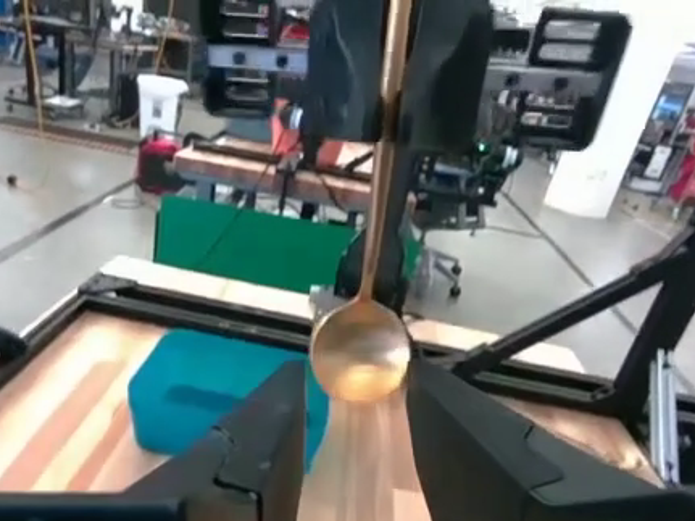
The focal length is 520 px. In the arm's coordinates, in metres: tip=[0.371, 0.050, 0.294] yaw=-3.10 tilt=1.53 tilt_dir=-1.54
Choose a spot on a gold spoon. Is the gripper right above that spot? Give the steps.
Gold spoon: pixel (358, 339)
Going straight down, the gripper lands: below the picture
Gap right in the picture ≈ 0.011 m
Gap up in the picture ≈ 0.083 m
Picture right, in the arm's axes = (cos(yaw), sin(yaw)) = (cos(-3.10), sin(-3.10)) = (-0.999, -0.042)
Picture up, in the arm's axes = (-sin(yaw), cos(yaw)) = (0.042, -0.999)
Move = gap right × picture right + gap up × picture up = 0.011 × (-0.999, -0.042) + 0.083 × (0.042, -0.999) = (-0.008, -0.083) m
New position = tip + move = (0.371, 0.050) + (-0.008, -0.083) = (0.363, -0.033) m
Length of the move = √((-0.008)² + (-0.083)²) = 0.083 m
Lined up (within 0.02 m)? 0.083 ≥ 0.02, so no
